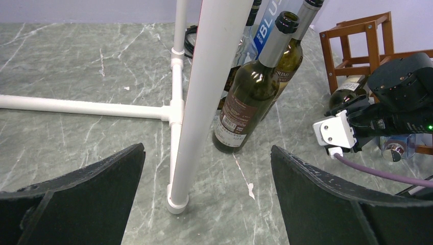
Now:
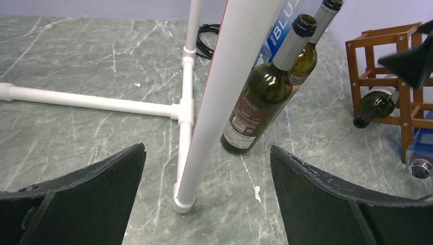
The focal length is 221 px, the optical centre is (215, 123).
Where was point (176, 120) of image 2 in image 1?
[167, 122]
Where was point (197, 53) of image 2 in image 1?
[185, 55]
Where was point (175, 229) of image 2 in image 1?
[170, 231]
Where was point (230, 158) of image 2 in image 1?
[223, 157]
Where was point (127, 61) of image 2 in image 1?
[116, 65]
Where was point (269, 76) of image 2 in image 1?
[256, 73]
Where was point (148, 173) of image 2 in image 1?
[140, 176]
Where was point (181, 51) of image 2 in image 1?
[169, 53]
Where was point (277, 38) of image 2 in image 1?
[263, 36]
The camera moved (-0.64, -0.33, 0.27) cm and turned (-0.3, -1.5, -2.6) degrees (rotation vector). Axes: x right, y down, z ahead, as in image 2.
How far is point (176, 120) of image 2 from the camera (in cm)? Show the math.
In image 1: (167, 122)
Lens distortion: small
Without the rotation = (167, 122) rotated by (0.3, 1.5, 2.6) degrees = (173, 119)
Shift in x = 173 − 176 = -3 px, too small to triangulate
Depth by eye ≈ 48.5 cm
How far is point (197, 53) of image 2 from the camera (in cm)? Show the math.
In image 1: (185, 55)
Lens distortion: small
Without the rotation = (185, 55) rotated by (0.3, 1.5, 2.6) degrees = (194, 53)
Shift in x = 194 − 197 = -3 px, too small to triangulate
Depth by eye ≈ 62.8 cm
